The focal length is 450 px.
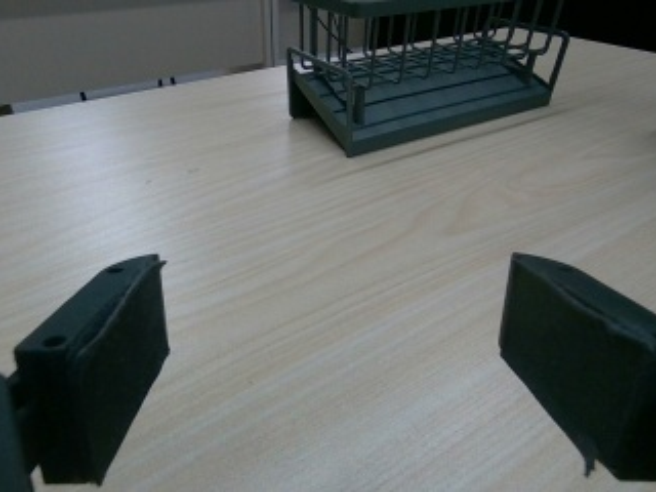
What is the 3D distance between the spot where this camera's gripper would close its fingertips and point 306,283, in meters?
0.12

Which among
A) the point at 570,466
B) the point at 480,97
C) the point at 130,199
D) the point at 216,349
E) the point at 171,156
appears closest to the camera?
the point at 570,466

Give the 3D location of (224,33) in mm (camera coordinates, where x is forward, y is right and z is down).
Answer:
(1568, -373, -761)

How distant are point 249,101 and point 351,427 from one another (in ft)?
1.27

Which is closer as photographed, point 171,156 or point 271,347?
point 271,347

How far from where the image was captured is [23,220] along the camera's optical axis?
27.5cm

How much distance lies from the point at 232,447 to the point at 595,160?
14.28 inches

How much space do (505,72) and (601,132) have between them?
0.387ft

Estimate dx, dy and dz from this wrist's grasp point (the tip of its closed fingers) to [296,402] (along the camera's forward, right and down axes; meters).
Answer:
(0.065, -0.015, 0.056)

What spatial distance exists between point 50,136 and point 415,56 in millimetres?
371

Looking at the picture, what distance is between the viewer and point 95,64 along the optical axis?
1369 mm

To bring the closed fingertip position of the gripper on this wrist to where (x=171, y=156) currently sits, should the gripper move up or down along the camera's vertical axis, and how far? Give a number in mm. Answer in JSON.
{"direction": "up", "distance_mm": 81}

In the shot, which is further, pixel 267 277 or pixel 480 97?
pixel 480 97

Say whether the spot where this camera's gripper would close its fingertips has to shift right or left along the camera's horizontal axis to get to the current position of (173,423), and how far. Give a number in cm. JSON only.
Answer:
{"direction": "left", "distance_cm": 6.3}

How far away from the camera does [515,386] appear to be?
0.19 meters

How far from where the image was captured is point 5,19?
118.3 cm

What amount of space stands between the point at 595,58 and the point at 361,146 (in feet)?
1.66

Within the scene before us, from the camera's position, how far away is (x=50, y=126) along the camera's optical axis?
40.5 cm

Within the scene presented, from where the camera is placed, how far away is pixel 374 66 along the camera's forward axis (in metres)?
0.42

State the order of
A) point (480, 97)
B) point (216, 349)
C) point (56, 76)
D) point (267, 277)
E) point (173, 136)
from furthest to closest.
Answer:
1. point (56, 76)
2. point (480, 97)
3. point (173, 136)
4. point (267, 277)
5. point (216, 349)

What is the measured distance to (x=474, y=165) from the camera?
1.188 feet

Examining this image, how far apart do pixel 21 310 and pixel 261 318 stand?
0.396 ft

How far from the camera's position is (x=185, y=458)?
158mm

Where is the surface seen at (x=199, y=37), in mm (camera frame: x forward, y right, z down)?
(1522, -449, -727)

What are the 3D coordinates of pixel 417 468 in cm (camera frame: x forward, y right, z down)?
(16.0, 3.1, 7.9)

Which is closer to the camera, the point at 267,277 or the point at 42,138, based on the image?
the point at 267,277

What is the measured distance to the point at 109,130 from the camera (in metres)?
0.40
